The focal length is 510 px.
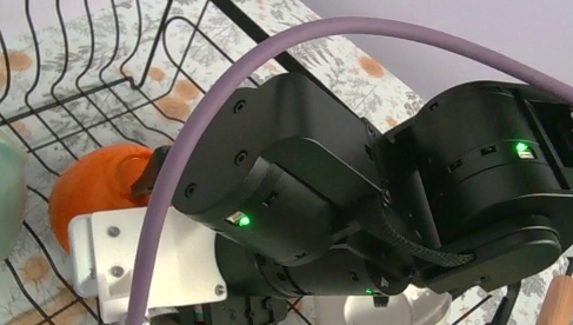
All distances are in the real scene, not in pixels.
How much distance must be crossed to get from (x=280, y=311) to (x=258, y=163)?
0.17 metres

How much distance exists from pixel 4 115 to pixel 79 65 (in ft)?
0.35

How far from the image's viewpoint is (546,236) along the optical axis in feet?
0.65

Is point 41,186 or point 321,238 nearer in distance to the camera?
point 321,238

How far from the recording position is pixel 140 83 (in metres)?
0.57

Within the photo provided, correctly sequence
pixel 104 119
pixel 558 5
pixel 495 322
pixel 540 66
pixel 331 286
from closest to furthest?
1. pixel 331 286
2. pixel 495 322
3. pixel 104 119
4. pixel 558 5
5. pixel 540 66

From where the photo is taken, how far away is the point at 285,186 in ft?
0.64

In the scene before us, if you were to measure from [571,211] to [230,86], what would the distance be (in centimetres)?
14.5

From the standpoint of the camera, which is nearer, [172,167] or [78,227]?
[172,167]

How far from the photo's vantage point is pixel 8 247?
0.34 meters

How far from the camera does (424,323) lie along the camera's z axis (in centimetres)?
38.5

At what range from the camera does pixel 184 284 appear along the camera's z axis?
0.885 ft

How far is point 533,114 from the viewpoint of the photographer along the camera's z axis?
0.718ft

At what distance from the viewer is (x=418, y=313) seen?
382 mm

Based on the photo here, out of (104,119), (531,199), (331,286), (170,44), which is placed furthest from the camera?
(170,44)

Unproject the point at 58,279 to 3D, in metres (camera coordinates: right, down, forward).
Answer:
(-0.179, 0.092, 0.403)

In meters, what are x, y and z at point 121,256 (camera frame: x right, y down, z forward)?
(-0.082, 0.047, 0.255)

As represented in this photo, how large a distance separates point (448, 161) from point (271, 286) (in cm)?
11.8

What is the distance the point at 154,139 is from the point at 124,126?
3.3 cm

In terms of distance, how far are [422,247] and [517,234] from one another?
0.04m

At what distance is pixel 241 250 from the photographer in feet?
0.90

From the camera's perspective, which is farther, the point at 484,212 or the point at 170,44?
the point at 170,44

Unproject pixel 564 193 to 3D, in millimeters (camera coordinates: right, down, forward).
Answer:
(108, 12, 192)
